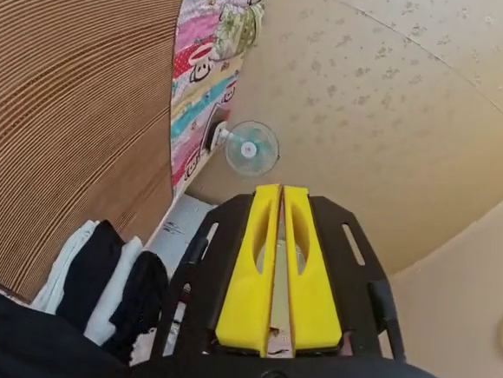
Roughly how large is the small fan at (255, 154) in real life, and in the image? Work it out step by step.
Physical size ≈ 33.1 cm
Edges: (235, 126), (267, 171)
Size in the image = √((267 − 235)² + (171 − 126)²) = 55 px
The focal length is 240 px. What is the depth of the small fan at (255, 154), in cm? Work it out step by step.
Distance = focal length × physical size / size in the image = 240 × 33.1 / 55 = 144.4 cm
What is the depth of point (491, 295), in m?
1.395
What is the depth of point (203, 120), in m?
1.157
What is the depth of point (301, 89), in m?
1.337
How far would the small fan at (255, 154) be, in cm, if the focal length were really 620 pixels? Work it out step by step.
Distance = focal length × physical size / size in the image = 620 × 33.1 / 55 = 373.1 cm
